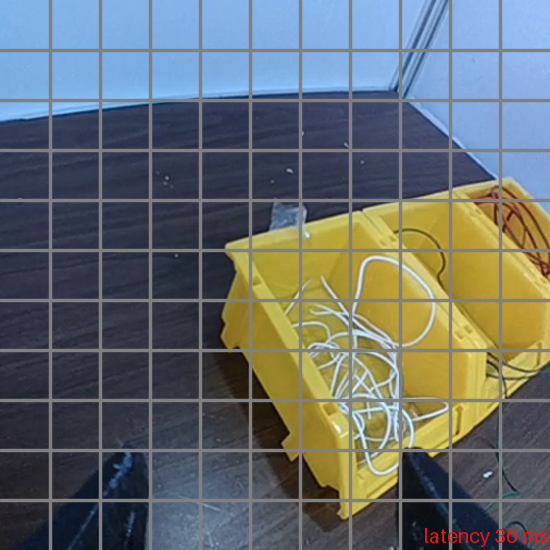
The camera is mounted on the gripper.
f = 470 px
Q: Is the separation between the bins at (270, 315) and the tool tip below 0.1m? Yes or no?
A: no
